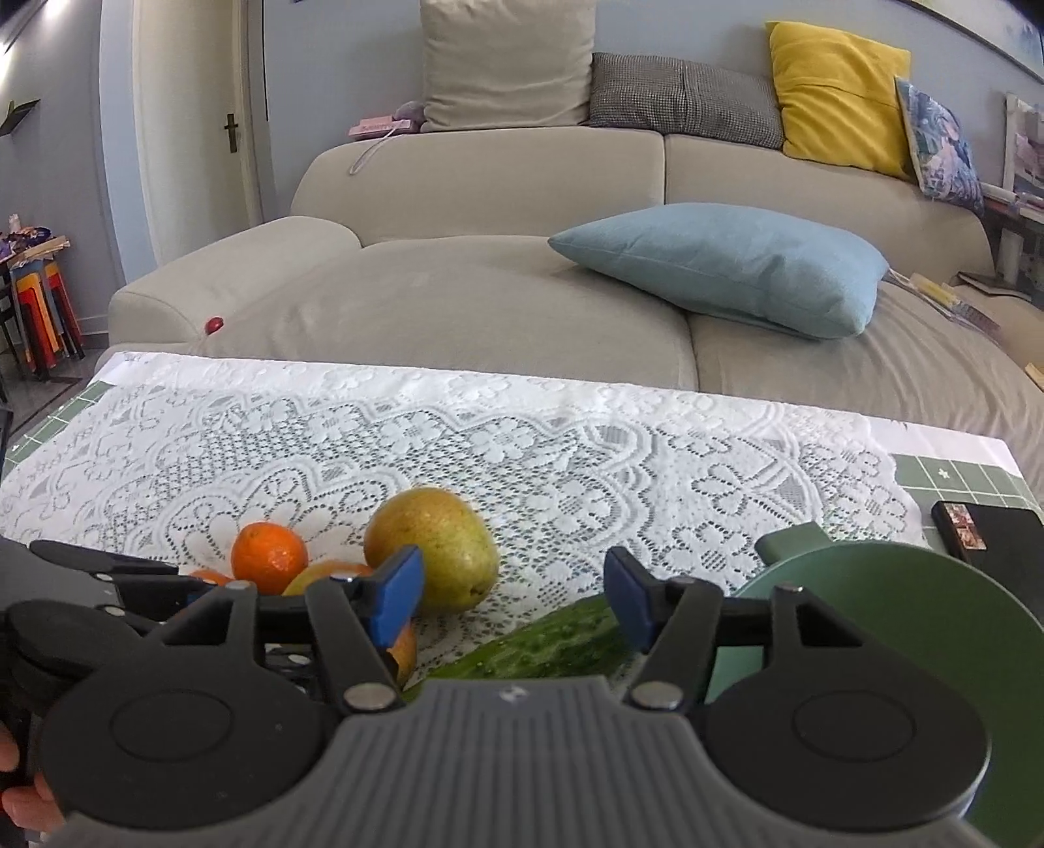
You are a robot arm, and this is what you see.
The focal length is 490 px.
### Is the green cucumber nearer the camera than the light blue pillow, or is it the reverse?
green cucumber

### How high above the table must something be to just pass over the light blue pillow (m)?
0.131

